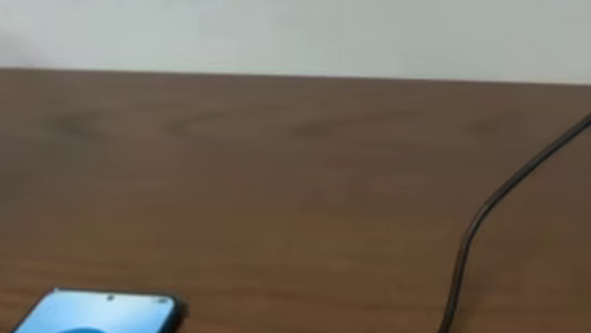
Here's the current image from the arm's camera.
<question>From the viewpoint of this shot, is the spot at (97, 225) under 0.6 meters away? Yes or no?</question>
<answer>yes</answer>
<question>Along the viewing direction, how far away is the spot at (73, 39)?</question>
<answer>67.3 centimeters</answer>
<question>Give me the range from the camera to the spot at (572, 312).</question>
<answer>33.5 centimeters</answer>
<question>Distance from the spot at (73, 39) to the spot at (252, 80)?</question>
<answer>17.0 centimeters</answer>
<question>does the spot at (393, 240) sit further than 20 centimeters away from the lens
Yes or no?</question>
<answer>yes</answer>
